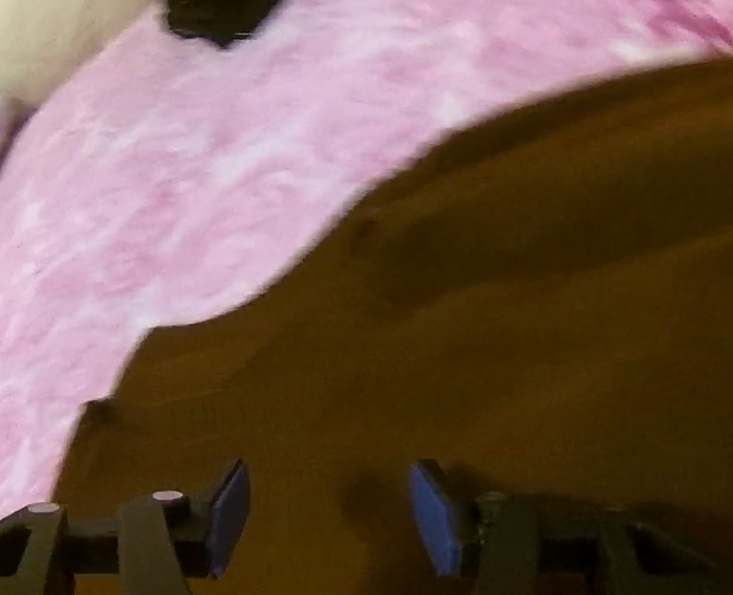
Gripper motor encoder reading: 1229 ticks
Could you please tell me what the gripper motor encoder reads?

1229 ticks

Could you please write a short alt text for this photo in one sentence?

A robot gripper hovers over a brown cloth lying on a pink and white surface.

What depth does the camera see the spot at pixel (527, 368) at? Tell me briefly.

That's 14.7 centimeters.

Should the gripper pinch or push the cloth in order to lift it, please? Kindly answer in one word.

Pinch

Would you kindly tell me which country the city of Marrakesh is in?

Morocco

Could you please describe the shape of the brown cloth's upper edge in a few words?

Wavy and curved

